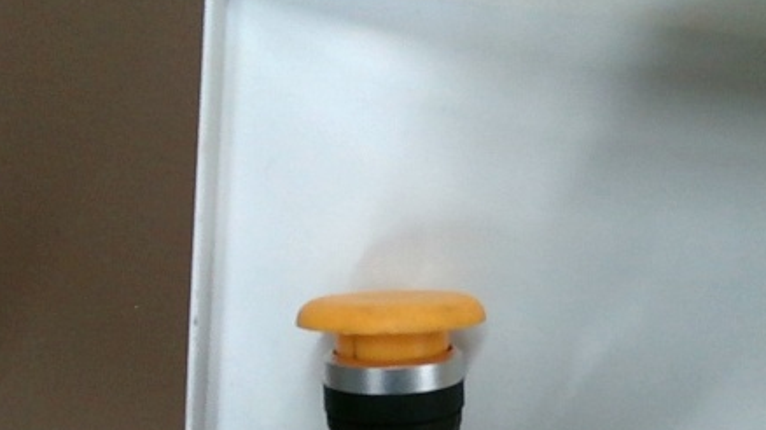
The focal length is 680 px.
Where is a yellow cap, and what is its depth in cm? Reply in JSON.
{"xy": [394, 325], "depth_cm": 13.3}
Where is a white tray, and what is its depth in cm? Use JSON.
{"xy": [689, 130], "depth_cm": 16.8}
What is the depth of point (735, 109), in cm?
16.7
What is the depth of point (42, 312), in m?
0.383
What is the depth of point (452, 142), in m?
0.169
